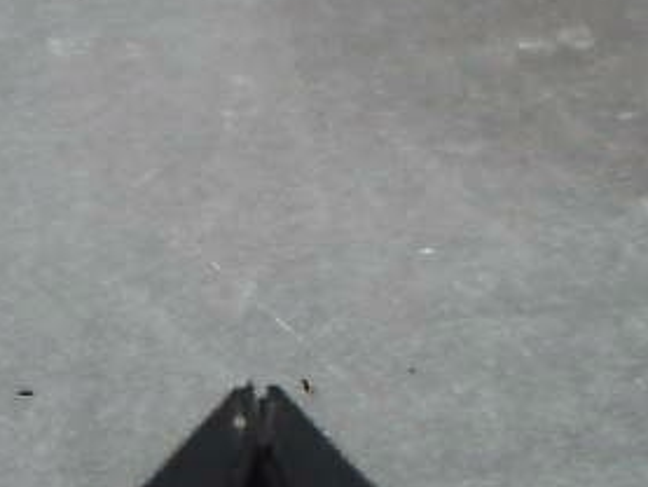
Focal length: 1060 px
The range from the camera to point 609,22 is 44.0 cm.
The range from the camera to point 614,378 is 28.3 cm.
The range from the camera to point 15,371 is 27.7 cm.
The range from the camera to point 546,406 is 27.5 cm.
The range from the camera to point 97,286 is 30.4 cm.
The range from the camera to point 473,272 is 31.4 cm.
